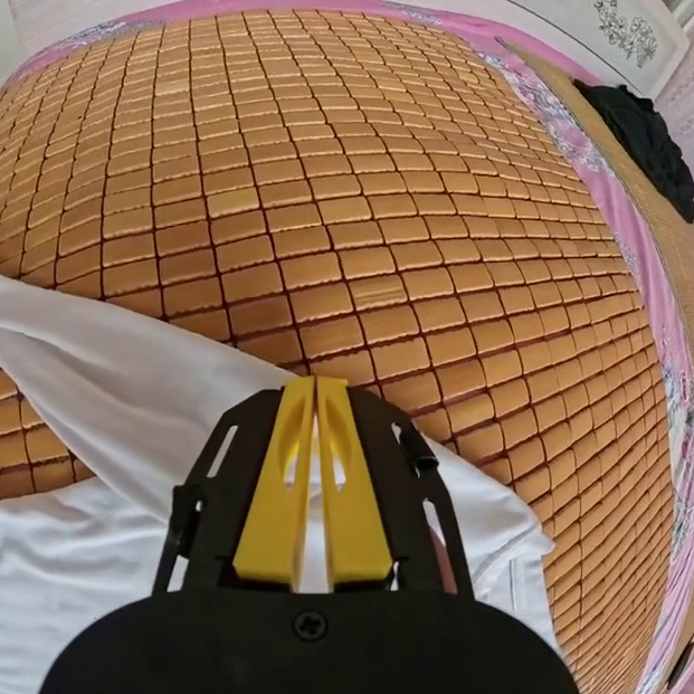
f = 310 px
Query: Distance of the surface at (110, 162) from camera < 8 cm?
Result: no
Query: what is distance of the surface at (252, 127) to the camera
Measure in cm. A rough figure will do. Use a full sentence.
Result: Along the camera's viewing axis, the surface at (252, 127) is 21 cm out.
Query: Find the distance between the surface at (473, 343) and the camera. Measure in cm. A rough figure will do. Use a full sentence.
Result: The camera is separated from the surface at (473, 343) by 20 cm.
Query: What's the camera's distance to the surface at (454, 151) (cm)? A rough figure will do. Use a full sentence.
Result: From where the picture was taken, the surface at (454, 151) is about 25 cm away.
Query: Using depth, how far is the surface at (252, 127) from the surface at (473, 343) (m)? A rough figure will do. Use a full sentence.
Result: The distance from the surface at (252, 127) to the surface at (473, 343) is 0.23 m.
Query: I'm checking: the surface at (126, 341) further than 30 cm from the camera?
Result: no
